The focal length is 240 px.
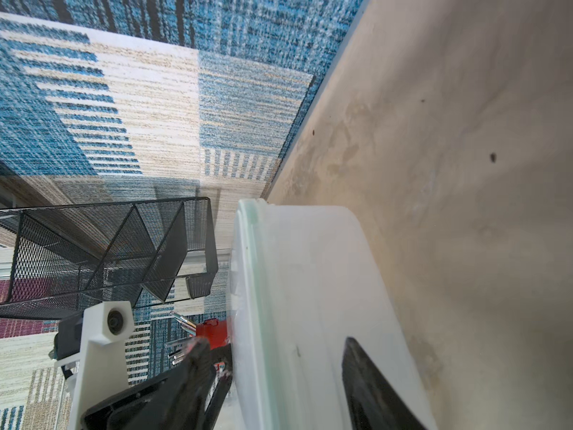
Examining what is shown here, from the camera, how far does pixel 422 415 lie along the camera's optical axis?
0.383 feet

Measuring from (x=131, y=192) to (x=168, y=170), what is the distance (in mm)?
100

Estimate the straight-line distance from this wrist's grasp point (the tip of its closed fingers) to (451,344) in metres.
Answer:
0.075

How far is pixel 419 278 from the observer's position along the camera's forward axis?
122 mm

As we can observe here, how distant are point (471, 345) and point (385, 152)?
0.306 ft

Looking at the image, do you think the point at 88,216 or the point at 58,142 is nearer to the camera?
the point at 58,142

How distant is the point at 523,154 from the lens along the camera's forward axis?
83 millimetres

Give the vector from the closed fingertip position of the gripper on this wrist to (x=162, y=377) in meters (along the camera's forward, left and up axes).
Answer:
(0.080, 0.088, -0.062)

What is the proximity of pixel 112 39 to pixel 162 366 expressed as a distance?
726 millimetres

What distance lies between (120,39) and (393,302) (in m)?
0.273

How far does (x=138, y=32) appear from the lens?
0.622ft

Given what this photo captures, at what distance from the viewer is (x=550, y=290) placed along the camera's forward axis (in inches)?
3.08

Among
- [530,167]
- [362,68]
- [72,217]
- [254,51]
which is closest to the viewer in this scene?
[530,167]

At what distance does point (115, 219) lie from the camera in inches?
19.10

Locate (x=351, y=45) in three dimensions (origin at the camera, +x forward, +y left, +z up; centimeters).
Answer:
(17.0, -4.4, 11.0)

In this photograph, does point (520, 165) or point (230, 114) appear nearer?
point (520, 165)

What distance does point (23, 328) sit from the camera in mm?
583

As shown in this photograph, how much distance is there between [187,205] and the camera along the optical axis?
0.416m

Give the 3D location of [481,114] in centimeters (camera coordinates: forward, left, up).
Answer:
(9.5, -7.3, 3.5)

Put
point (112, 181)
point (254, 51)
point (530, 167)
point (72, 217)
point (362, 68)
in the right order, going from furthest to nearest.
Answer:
point (72, 217), point (112, 181), point (254, 51), point (362, 68), point (530, 167)

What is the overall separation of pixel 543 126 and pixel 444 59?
4.8 centimetres

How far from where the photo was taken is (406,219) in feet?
0.421

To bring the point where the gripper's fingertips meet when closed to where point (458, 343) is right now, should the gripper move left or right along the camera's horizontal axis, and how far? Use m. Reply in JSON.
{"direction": "right", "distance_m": 0.075}

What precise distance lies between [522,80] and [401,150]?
0.168ft

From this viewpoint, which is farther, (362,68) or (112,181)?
(112,181)

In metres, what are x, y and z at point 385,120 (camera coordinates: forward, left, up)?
(0.141, -0.056, 0.051)

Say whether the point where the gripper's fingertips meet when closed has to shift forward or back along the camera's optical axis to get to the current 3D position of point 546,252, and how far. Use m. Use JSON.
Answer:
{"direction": "back", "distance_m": 0.017}
